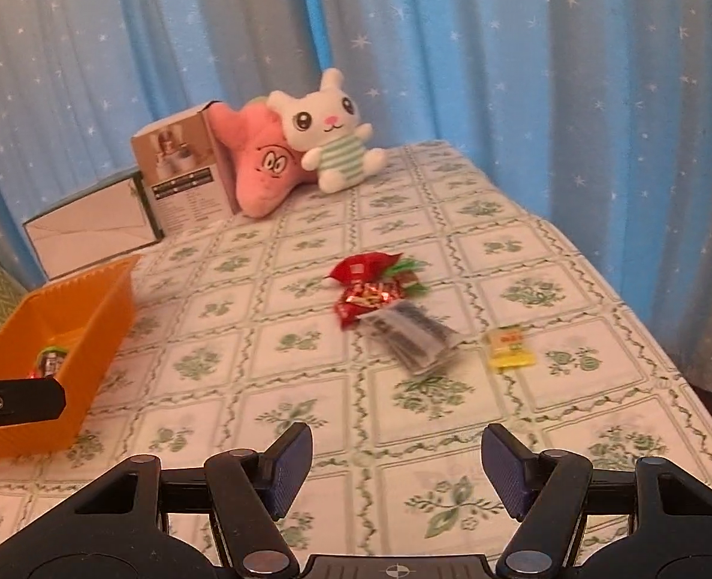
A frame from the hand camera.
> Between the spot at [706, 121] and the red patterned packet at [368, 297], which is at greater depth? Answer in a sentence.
Given the spot at [706, 121] and the red patterned packet at [368, 297], the farther one from the lens is the spot at [706, 121].
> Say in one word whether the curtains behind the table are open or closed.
Closed
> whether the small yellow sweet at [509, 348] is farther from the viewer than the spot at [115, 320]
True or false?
false
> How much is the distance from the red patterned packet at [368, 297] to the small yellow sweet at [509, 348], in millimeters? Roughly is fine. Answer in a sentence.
A string stretched from the red patterned packet at [368, 297] to the small yellow sweet at [509, 348] would measure 131 mm.
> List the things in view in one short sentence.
There are several small packets, an orange basket, two boxes, a pink star plush, a white plush toy, a patterned tablecloth, blue curtains and a black gripper.
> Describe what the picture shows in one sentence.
A robot gripper faces a table with a patterned cloth, where small wrapped packets lie in the middle, an orange basket sits on the left, and plush toys and boxes stand at the back in front of blue curtains.
